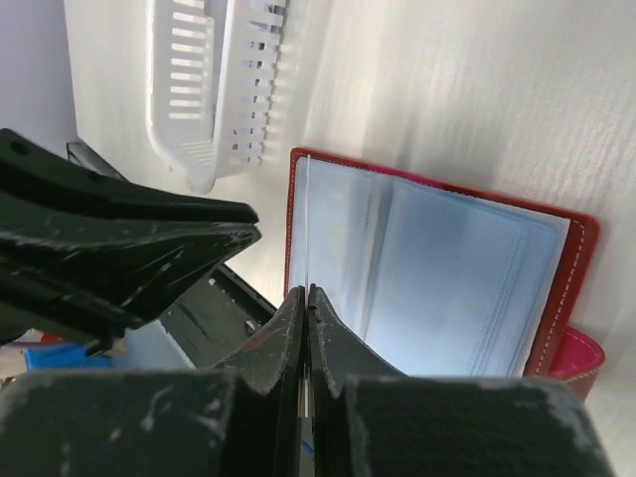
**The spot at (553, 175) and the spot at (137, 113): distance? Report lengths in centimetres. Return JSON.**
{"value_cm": 40.7}

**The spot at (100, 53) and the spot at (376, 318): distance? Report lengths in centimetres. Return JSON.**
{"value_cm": 48.1}

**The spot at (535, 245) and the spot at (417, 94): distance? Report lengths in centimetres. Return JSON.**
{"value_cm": 8.0}

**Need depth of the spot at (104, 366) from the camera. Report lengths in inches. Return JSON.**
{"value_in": 25.9}

